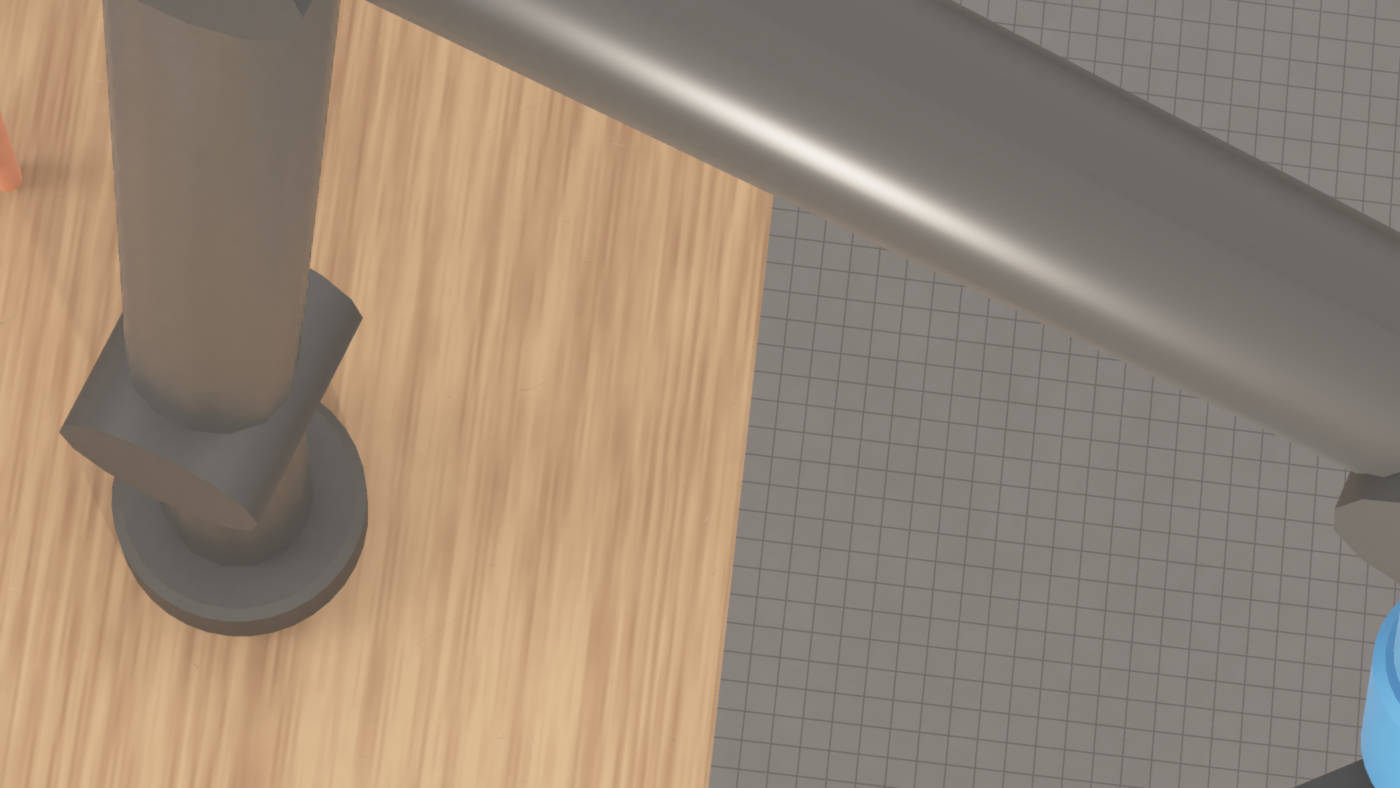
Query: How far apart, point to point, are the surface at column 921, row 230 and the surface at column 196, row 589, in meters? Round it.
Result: Estimated: 0.6 meters.
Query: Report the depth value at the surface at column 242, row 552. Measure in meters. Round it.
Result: 1.4 meters from the camera.
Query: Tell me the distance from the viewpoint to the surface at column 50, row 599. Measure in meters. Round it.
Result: It's 1.4 meters away.
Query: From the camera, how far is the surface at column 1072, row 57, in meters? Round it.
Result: I'd estimate 2.3 meters.
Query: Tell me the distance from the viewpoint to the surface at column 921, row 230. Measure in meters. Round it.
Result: Maybe 0.8 meters.
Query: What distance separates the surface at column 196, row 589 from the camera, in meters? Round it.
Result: It's 1.4 meters away.
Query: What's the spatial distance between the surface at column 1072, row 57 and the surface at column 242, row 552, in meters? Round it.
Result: About 1.0 meters.
